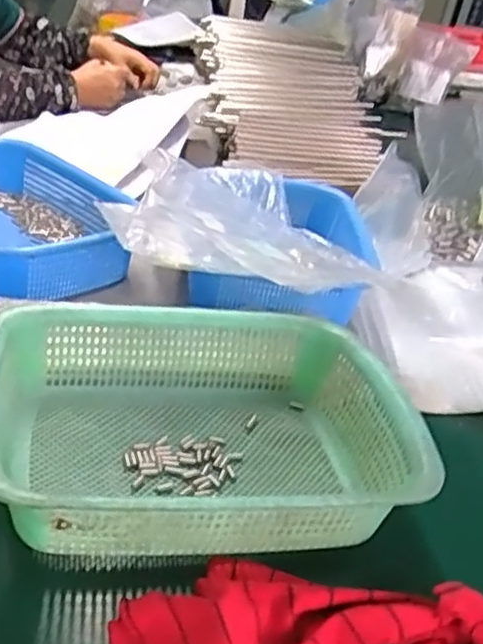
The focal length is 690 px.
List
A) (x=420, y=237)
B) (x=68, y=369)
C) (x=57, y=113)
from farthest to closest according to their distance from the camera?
(x=57, y=113), (x=420, y=237), (x=68, y=369)

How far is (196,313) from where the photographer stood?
0.56m

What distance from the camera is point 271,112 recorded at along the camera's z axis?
114.5cm

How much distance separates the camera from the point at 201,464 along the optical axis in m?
0.52

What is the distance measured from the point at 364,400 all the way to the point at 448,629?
0.623ft

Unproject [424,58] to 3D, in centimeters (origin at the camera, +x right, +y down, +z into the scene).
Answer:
(38.5, -54.7, 160.8)

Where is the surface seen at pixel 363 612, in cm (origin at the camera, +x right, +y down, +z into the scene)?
(7.1, 16.8, 38.3)

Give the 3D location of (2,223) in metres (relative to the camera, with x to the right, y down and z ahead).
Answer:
(-0.276, -0.110, 0.808)

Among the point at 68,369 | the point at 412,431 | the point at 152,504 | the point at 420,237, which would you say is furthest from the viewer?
the point at 420,237

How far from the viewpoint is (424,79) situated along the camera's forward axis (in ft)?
5.09

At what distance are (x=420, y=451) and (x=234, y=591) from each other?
15.7 centimetres

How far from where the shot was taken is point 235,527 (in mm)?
410

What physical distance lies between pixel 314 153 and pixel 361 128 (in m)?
0.08

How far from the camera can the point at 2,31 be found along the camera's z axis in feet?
4.55

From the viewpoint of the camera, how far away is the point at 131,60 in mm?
1418

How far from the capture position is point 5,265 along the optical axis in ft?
2.06

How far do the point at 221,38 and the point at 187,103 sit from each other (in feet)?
0.73

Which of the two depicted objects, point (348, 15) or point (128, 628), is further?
point (348, 15)

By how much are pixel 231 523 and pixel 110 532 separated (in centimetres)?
7.3

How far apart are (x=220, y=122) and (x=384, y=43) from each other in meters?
0.62

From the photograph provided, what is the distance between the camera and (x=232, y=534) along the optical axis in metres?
0.41

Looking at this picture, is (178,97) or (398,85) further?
(398,85)

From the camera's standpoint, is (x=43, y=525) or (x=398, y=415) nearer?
(x=43, y=525)
